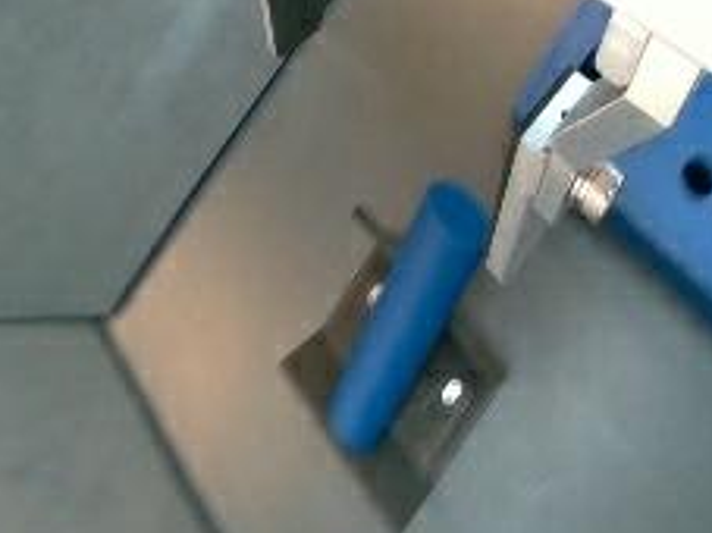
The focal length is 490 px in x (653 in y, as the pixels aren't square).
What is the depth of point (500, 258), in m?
0.131
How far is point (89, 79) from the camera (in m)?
0.393
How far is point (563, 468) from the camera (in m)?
0.324
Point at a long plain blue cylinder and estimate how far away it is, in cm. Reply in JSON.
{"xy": [443, 242], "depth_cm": 24.8}
